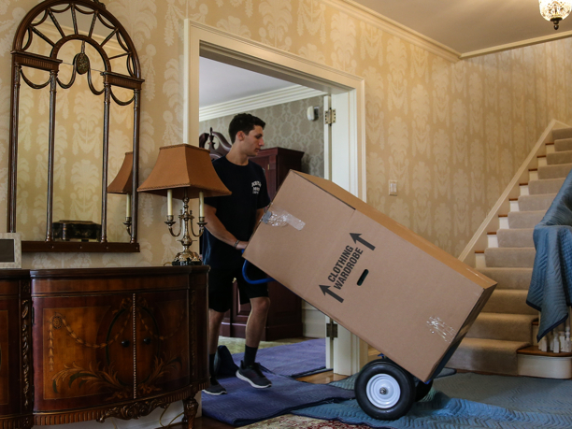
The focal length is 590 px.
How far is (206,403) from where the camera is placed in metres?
2.97

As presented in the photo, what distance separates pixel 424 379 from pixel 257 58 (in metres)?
1.94

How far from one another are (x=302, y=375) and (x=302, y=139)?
291 centimetres

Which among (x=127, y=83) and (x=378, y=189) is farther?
(x=378, y=189)

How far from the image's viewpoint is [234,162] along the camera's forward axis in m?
3.29

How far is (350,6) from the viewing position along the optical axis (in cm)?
389

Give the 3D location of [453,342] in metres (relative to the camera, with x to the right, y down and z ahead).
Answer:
(0.65, 0.49, 2.25)

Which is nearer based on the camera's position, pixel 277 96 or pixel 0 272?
pixel 0 272

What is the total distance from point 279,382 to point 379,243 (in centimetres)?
150

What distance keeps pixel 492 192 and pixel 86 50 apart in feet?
13.1

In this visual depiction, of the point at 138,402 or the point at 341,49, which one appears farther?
the point at 341,49

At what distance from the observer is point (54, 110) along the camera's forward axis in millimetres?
2460

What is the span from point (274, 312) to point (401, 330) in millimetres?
3309

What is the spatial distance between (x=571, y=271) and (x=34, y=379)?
2.77 metres

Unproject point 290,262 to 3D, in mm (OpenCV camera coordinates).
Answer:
(18, 193, 2382)

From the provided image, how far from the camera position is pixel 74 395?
199cm

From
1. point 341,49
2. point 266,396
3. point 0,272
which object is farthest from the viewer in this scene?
point 341,49

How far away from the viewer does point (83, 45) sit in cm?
255

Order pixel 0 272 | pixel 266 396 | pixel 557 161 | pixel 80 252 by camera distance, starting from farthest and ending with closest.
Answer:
1. pixel 557 161
2. pixel 266 396
3. pixel 80 252
4. pixel 0 272

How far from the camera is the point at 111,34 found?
8.57 feet

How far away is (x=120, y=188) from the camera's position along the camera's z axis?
2613 millimetres

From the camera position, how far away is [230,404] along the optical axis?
2.95m

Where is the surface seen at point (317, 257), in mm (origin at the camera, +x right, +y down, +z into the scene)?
(125, 171, 2341)
